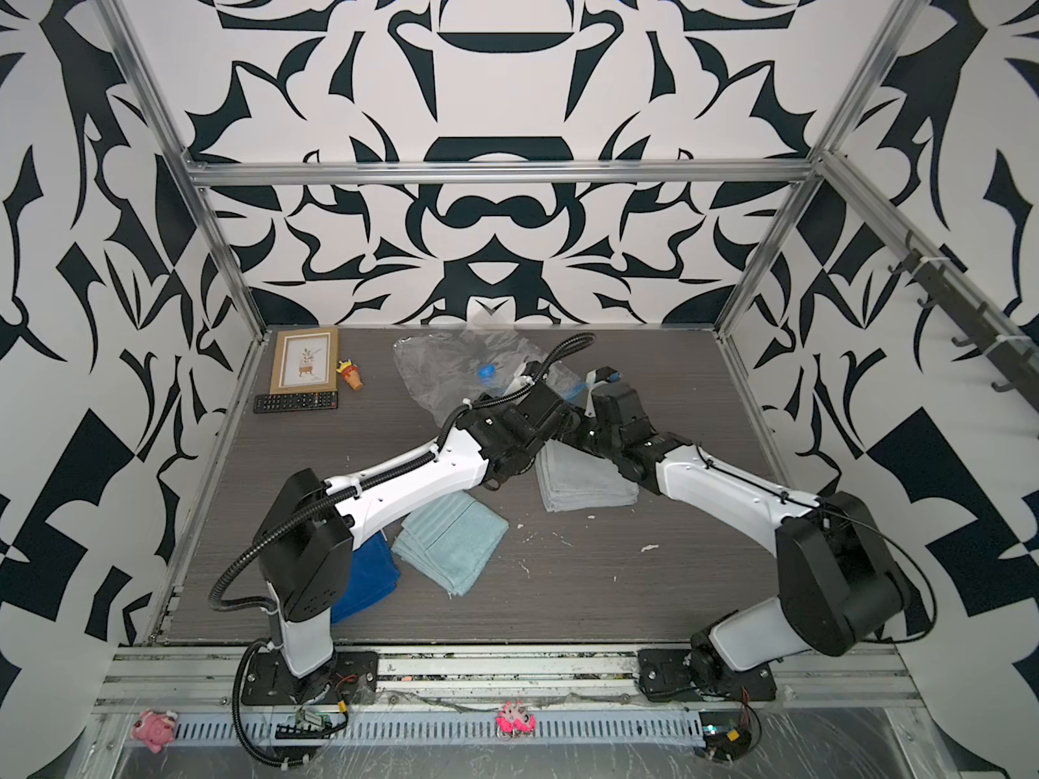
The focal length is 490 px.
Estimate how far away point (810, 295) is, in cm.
96.8
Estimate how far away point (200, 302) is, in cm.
102.7
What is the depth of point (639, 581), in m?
0.853
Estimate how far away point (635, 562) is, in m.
0.874
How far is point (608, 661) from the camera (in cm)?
77.6
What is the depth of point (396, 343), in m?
1.167
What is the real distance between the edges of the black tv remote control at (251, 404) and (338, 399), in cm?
18.2
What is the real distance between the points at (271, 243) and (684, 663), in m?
1.111
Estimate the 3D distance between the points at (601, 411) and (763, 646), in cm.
33.6
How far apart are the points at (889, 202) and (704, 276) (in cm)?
39.9
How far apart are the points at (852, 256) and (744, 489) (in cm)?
61.1
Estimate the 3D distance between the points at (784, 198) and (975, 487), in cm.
61.5
